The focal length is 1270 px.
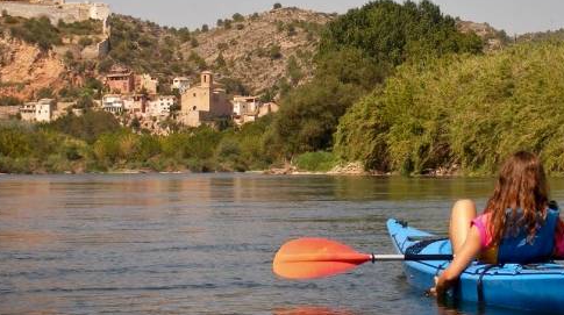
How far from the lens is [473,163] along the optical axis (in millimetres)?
48332

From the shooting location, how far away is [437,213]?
23.6 m

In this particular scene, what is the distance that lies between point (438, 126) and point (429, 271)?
39.9 meters

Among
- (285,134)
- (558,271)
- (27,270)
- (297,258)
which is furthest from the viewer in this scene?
(285,134)

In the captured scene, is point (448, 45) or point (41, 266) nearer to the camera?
point (41, 266)

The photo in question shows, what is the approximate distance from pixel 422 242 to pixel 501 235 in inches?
95.2

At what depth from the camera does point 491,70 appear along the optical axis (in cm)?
4965

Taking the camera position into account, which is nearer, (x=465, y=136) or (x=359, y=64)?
(x=465, y=136)

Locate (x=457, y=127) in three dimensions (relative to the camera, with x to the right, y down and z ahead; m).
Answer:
(6.69, -1.15, 48.39)

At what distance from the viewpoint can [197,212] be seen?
2721 cm

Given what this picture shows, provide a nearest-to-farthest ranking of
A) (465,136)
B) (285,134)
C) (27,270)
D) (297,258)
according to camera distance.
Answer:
(297,258) → (27,270) → (465,136) → (285,134)

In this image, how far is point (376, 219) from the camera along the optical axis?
2286 centimetres

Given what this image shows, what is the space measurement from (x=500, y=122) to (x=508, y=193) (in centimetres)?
3647

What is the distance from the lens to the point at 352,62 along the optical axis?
75515 mm

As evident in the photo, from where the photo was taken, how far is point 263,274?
45.5 ft

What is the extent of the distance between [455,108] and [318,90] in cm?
2043

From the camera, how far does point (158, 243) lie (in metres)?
18.3

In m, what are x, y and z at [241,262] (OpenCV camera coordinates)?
(-0.48, 1.25, 15.25)

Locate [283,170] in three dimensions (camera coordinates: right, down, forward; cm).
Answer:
(7, 72, 7173)

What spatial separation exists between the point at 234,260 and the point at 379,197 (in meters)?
17.0

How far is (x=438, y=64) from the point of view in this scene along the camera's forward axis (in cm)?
5826

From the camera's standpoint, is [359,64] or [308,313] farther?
[359,64]

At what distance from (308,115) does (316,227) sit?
4879 centimetres
